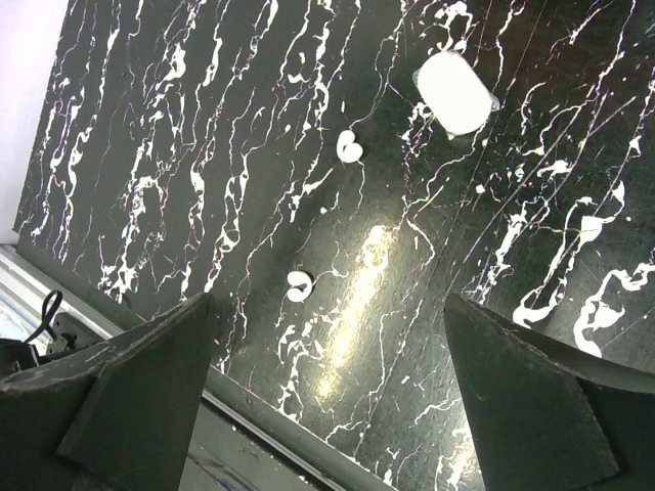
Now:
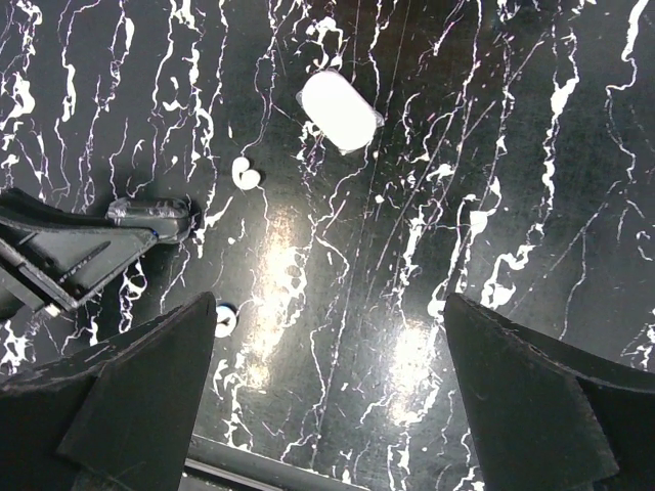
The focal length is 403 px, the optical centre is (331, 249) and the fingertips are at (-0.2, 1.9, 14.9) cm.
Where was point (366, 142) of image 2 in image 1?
[477, 128]
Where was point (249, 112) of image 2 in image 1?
[364, 89]
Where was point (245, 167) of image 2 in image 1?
[350, 140]
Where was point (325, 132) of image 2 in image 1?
[436, 114]
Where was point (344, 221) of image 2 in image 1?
[438, 207]
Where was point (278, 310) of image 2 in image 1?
[354, 286]
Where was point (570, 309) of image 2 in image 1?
out of view
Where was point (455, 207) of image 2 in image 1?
[566, 208]
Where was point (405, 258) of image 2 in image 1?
[497, 255]
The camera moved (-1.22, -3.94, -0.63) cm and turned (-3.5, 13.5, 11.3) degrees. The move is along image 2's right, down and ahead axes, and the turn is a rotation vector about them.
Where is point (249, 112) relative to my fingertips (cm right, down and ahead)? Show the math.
In image 1: (364, 89)
Lens distortion: small
Without the rotation = (364, 89) rotated by (3.5, -13.5, -11.3) degrees = (232, 63)
Disparity in y = 63 - 112 = -49 px
Pixels from centre = 63 - 249 = -186 px
Depth = (focal length · move down - pixels from centre · move ahead) / disparity = (403 · (-3.94) - (-186) · (-0.63)) / (-49) = (-1587.82 - 117.18) / (-49) = -1705 / (-49) = 34.8 cm
Right of the camera ≈ -7.2 cm
Down from the camera ≈ -12.0 cm
From the fingertips = (right, down, depth) - fingertips = (-7.2, -12.0, 34.8) - (-0.2, 1.9, 14.9) = (-7.0, -13.9, 19.9) cm
Between the fingers? no
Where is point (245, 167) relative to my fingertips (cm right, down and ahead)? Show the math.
In image 1: (350, 140)
Lens distortion: small
Without the rotation = (350, 140) rotated by (3.5, -13.5, -11.3) degrees = (229, 118)
Disparity in y = 118 - 167 = -49 px
Pixels from centre = 118 - 249 = -131 px
Depth = (focal length · move down - pixels from centre · move ahead) / disparity = (403 · (-3.94) - (-131) · (-0.63)) / (-49) = (-1587.82 - 82.53) / (-49) = -1670.35 / (-49) = 34.1 cm
Right of the camera = (x - centre x) · depth / focal length = (245 - 331) · 34.1 / 403 = -7.3 cm
Down from the camera = (y - centre y) · depth / focal length = (167 - 249) · 34.1 / 403 = -6.9 cm
From the fingertips = (right, down, depth) - fingertips = (-7.3, -6.9, 34.1) - (-0.2, 1.9, 14.9) = (-7.1, -8.8, 19.2) cm
Between the fingers? no
